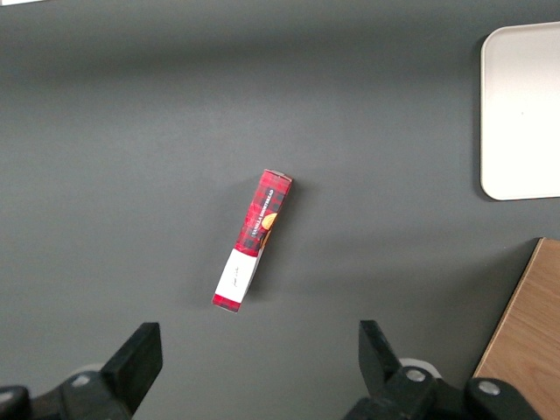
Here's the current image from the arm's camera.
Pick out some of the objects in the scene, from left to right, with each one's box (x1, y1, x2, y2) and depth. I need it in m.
1. red plaid box: [213, 170, 292, 312]; 0.477 m
2. white tray: [481, 23, 560, 200]; 0.517 m

